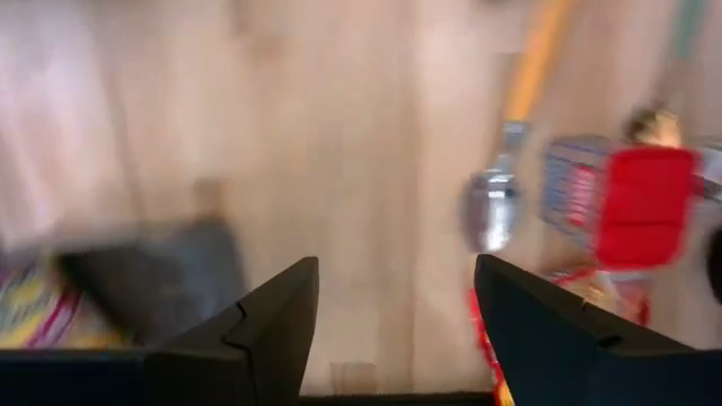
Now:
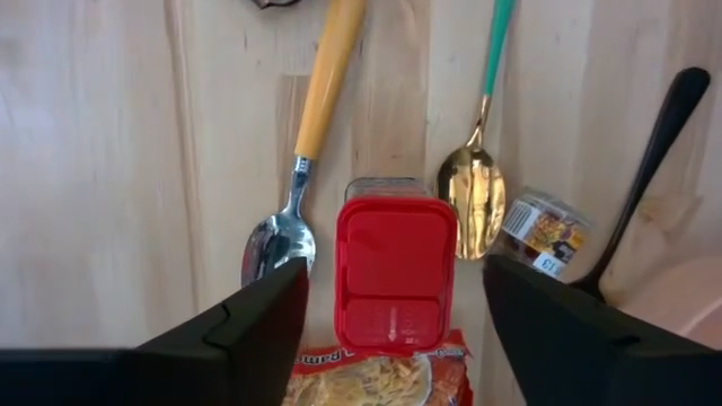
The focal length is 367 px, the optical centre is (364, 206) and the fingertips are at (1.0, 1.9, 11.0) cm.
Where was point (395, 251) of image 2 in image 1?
[652, 188]
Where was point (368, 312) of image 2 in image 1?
[628, 234]
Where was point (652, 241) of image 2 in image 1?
out of view
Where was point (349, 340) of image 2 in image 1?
[609, 256]
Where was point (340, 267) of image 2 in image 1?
[599, 205]
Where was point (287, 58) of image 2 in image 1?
[499, 38]
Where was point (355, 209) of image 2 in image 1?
[623, 158]
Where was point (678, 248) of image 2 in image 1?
out of view
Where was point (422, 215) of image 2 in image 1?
[676, 161]
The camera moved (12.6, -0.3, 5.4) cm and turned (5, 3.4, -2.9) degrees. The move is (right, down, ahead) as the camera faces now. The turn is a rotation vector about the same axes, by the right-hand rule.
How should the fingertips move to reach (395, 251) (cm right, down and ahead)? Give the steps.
Same point in image 1: (652, 188)
Lens distortion: small
Without the rotation = (652, 188) rotated by (-5, -3.4, 2.9) degrees = (618, 234)
Disparity in x = 618 − 395 = 223 px
Pixels from centre = 618 − 364 = 254 px
Depth = (focal length × move right − pixels from centre × move ahead) / disparity = (367 × 12.6 − 254 × 5.4) / 223 = (4624.2 − 1371.6) / 223 = 3252.6 / 223 = 14.6 cm
Right of the camera = (x − centre x) × depth / focal length = (395 − 364) × 14.6 / 367 = 1.2 cm
Down from the camera = (y − centre y) × depth / focal length = (251 − 206) × 14.6 / 367 = 1.8 cm
From the fingertips = (right, down, depth) − fingertips = (1.2, 1.8, 14.6) − (1.0, 1.9, 11.0) = (0.2, -0.1, 3.6) cm
Between the fingers? no
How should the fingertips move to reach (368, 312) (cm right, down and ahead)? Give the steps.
Same point in image 1: (628, 234)
Lens distortion: small
Without the rotation = (628, 234) rotated by (-5, -3.4, 2.9) degrees = (597, 277)
Disparity in x = 597 − 368 = 229 px
Pixels from centre = 597 − 364 = 233 px
Depth = (focal length × move right − pixels from centre × move ahead) / disparity = (367 × 12.6 − 233 × 5.4) / 229 = (4624.2 − 1258.2) / 229 = 3366 / 229 = 14.7 cm
Right of the camera = (x − centre x) × depth / focal length = (368 − 364) × 14.7 / 367 = 0.2 cm
Down from the camera = (y − centre y) × depth / focal length = (312 − 206) × 14.7 / 367 = 4.2 cm
From the fingertips = (right, down, depth) − fingertips = (0.2, 4.2, 14.7) − (1.0, 1.9, 11.0) = (-0.8, 2.3, 3.7) cm
Between the fingers? no
